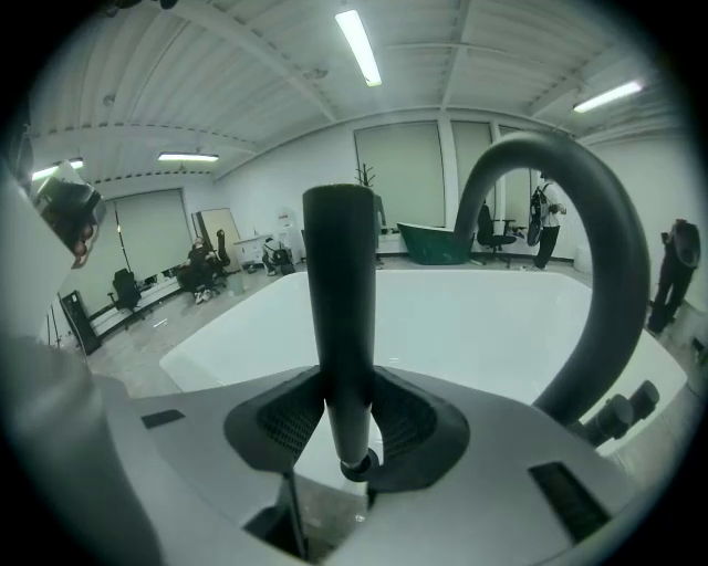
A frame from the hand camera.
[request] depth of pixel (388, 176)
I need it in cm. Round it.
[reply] 264 cm
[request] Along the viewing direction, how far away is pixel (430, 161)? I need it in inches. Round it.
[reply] 93 in
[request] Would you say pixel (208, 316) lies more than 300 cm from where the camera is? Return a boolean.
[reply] false
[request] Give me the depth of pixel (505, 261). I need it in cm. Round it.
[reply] 212 cm
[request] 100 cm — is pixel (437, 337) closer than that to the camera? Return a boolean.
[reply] true
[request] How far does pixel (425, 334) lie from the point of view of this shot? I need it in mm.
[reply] 663 mm
